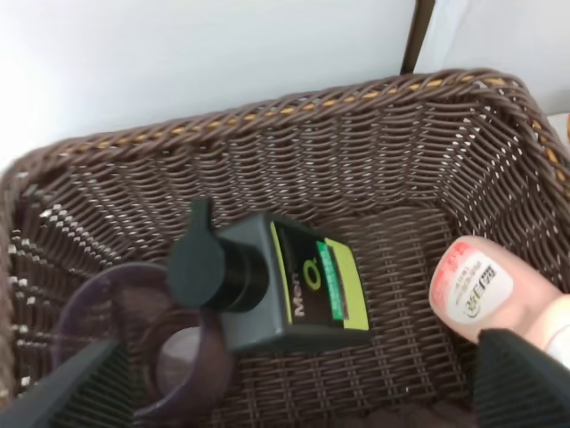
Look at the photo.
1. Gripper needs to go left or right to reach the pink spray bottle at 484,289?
right
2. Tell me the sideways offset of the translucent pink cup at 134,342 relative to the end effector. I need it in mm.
left 100 millimetres
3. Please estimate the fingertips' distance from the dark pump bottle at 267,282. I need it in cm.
approx. 12.1 centimetres
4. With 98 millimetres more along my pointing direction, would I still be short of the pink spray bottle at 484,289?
yep
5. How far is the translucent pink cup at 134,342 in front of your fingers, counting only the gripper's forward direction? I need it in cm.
approx. 18.0 centimetres
